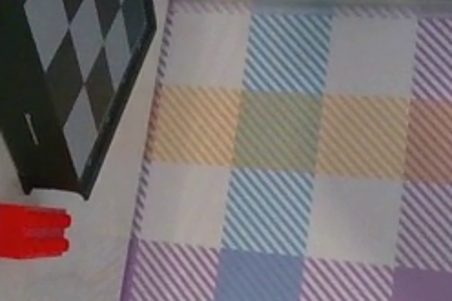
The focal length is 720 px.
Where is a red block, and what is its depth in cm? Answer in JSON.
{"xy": [26, 234], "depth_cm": 42.4}
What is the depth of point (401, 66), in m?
0.747
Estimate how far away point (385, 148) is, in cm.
73.6
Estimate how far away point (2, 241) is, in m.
0.423
